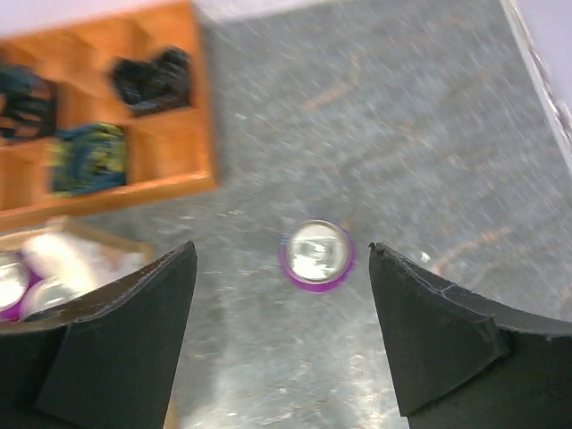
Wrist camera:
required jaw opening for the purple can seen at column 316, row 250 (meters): 0.060
